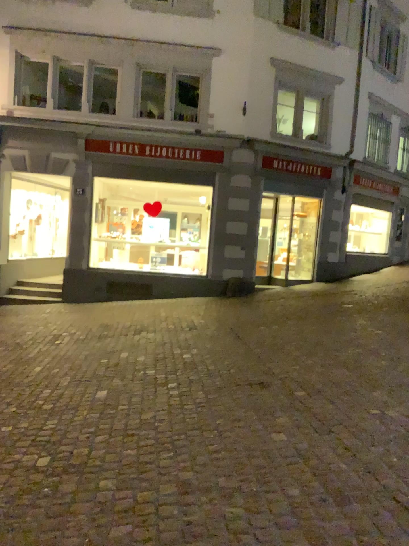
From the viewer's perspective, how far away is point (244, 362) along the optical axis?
4.77 m

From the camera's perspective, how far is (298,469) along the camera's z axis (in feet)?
8.26

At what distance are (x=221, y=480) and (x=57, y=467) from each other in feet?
3.24

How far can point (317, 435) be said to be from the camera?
9.66 feet

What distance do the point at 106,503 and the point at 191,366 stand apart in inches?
95.1

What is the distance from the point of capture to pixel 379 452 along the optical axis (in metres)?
2.67

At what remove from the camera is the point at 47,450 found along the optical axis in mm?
2908

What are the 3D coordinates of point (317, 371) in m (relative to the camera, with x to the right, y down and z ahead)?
(1.09, 1.00, 4.37)

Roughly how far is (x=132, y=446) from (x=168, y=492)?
2.07 ft

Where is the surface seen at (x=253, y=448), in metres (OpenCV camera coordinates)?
(0.31, 1.12, 2.81)

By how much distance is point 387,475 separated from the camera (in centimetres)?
241

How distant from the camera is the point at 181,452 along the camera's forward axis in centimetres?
280

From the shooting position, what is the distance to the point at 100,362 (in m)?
4.82

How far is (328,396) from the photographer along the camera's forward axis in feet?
12.0

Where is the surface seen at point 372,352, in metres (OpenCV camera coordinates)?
(1.85, 0.93, 4.96)
